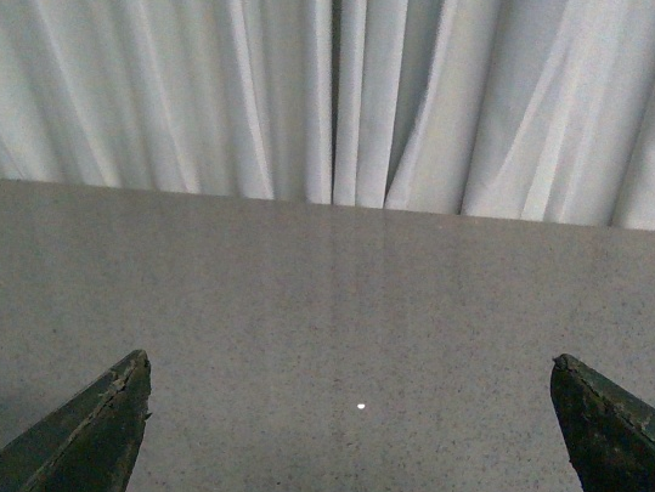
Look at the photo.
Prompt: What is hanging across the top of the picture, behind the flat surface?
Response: It is a pale, whitish curtain with vertical folds.

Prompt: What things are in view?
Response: Curtain, speckled grey surface, two dark gripper fingers, small white spot

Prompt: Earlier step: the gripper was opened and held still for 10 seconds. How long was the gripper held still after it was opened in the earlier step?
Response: It was held still for 10 seconds.

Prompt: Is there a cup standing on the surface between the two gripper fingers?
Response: No, there is no cup there.

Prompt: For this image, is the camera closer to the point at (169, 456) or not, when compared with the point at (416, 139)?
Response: yes

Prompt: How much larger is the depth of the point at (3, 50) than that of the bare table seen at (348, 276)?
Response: around 5.9 in

